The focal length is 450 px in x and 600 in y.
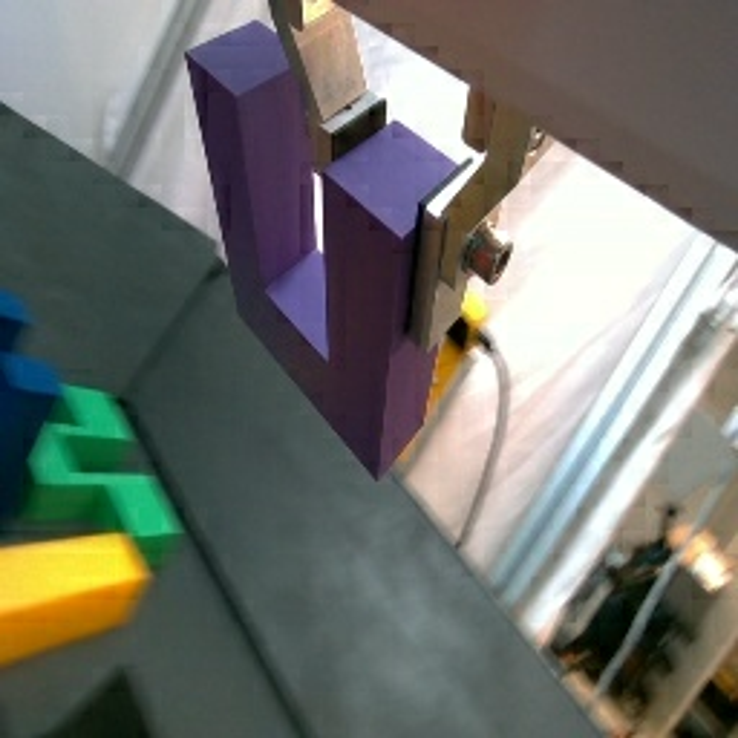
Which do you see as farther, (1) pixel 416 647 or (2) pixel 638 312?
(2) pixel 638 312

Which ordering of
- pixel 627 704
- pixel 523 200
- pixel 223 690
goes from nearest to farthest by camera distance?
pixel 223 690
pixel 523 200
pixel 627 704

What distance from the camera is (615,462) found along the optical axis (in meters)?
0.488

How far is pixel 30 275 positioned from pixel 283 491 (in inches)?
12.00

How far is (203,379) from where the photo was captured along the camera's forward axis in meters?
0.563

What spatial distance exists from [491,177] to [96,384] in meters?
0.524

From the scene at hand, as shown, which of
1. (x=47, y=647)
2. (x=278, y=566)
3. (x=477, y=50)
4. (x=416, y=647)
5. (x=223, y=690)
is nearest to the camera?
(x=477, y=50)

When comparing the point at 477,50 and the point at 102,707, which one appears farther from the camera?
the point at 102,707

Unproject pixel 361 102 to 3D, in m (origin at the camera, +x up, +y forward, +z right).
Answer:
(0.059, 0.132, 0.000)

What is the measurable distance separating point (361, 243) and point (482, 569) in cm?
47.0

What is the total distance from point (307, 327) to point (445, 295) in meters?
0.073

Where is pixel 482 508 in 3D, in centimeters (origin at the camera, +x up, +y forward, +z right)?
(-12.4, 54.5, 14.8)

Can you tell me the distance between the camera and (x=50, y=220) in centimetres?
46.8

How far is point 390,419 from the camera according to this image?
0.166 meters

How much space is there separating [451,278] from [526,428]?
0.464m

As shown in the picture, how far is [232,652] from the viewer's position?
0.395 m

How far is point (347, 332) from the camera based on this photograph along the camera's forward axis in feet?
0.505

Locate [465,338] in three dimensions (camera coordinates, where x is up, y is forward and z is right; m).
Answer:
(0.030, 0.545, 0.127)

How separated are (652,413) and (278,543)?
41.0 centimetres

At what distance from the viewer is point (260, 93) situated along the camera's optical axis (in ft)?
0.484

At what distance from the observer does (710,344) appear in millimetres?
469

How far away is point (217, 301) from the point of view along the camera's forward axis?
634 mm

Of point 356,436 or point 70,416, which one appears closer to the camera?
point 356,436
